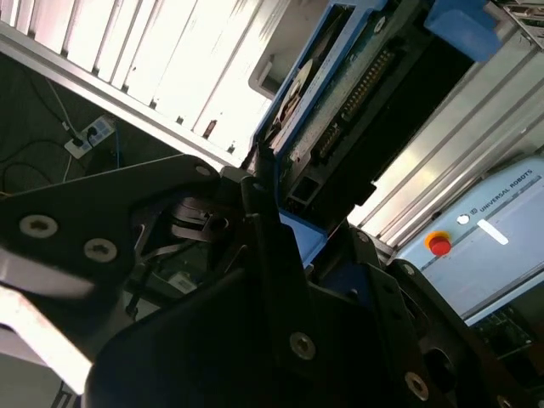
> Is the point at [434, 122] nearer to the camera than the point at [423, 91], or the other way round?
point at [423, 91]
> Calculate the distance from the point at [423, 91] to the point at [434, 122]. Use centimetres. Number only.
39.8
> Which is the more faraway one, the point at [471, 157] or the point at [104, 133]?
point at [104, 133]
> Depth of the point at [440, 26] from the viewer? Use centimetres. Number only.
8.9
> Find which of the point at [54, 173] and the point at [138, 122] lies farther from the camera.
point at [54, 173]
